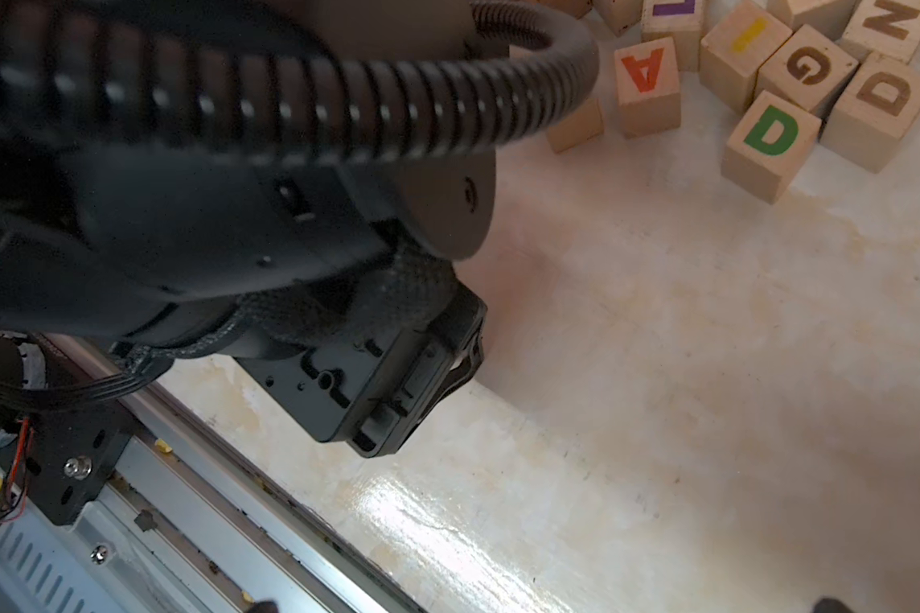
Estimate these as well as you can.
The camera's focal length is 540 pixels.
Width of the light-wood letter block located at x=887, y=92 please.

3.0 cm

